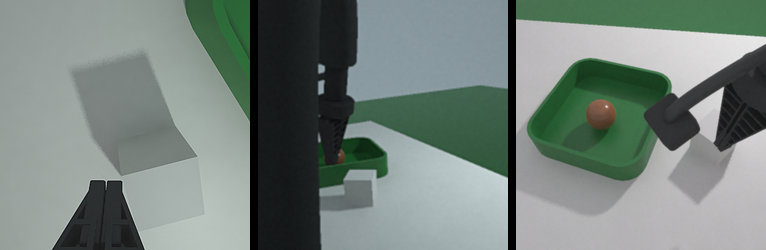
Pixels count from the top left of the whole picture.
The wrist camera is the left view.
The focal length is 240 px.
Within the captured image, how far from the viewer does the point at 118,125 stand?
0.22 meters

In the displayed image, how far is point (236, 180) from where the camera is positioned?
261 millimetres

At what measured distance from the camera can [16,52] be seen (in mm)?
189

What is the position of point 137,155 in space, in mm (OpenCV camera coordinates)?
(11, 25, 194)

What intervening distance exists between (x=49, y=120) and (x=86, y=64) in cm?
6.1

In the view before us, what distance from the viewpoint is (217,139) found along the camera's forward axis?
238 mm

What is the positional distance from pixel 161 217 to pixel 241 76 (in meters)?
0.13

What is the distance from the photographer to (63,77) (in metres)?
0.20

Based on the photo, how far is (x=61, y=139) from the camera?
0.22 metres

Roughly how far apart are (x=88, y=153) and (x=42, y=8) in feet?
0.42

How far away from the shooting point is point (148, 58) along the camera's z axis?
20.0cm

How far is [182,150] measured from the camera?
185 millimetres

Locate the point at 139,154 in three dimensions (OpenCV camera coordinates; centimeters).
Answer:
(1.2, 2.4, 19.5)
